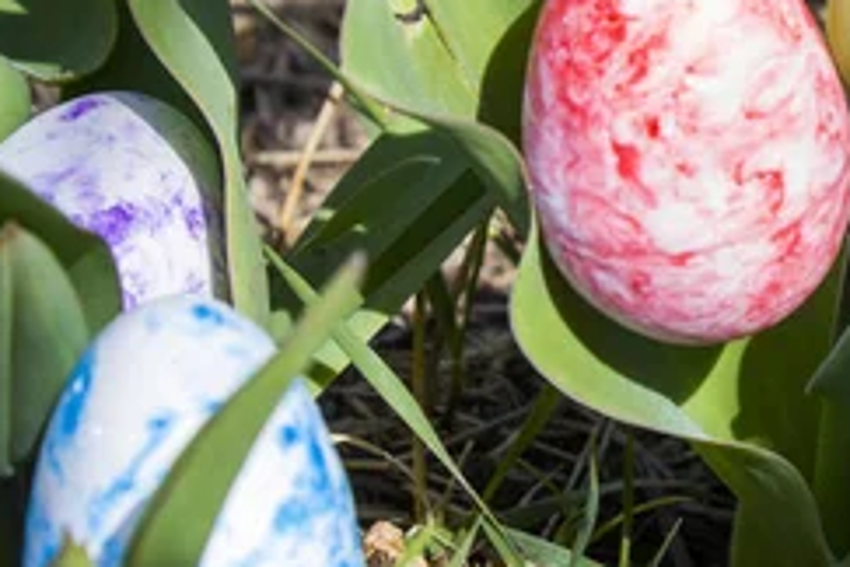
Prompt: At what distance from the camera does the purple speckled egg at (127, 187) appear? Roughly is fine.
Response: 51 cm.

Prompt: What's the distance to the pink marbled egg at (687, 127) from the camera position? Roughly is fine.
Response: 48 cm.

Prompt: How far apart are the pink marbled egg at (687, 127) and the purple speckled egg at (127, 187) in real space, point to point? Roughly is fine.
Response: 8 cm.

